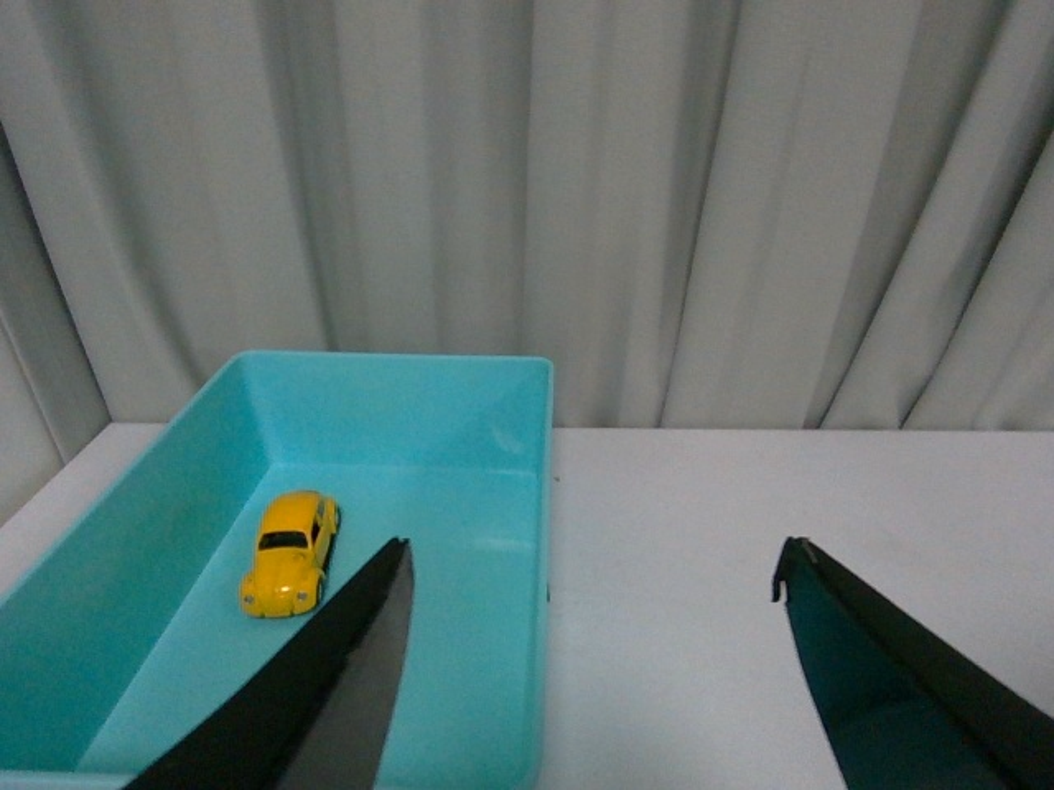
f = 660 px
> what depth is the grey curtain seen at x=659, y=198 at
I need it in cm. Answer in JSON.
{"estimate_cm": 47.0}
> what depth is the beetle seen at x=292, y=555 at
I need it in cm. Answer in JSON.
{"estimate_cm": 40.2}
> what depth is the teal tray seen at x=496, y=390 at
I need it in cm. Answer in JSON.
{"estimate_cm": 49.4}
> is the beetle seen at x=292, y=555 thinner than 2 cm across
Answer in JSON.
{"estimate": false}
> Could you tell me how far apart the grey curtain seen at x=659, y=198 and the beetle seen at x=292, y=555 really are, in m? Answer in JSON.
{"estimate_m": 0.346}
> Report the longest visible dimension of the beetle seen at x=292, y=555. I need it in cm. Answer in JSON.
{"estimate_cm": 8.7}
